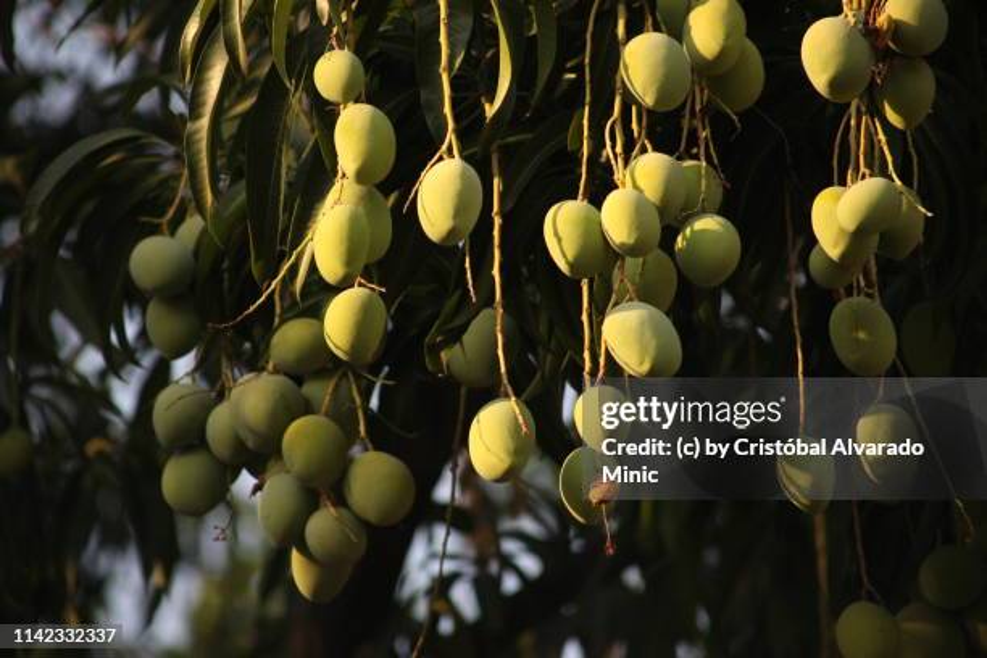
What's the depth of the unripe mango @ (x=449, y=202) in this frame?
A) 27.0 m
B) 12.7 m
C) 6.0 m
D) 2.8 m
D
What depth would a depth sensor at the camera report for the green leaf @ (x=266, y=171)?
A) 22.2 m
B) 11.6 m
C) 6.1 m
D) 3.2 m
D
How far is the point at (x=347, y=326) from me, looking through this camera?
A) 3.0 m
B) 5.9 m
A
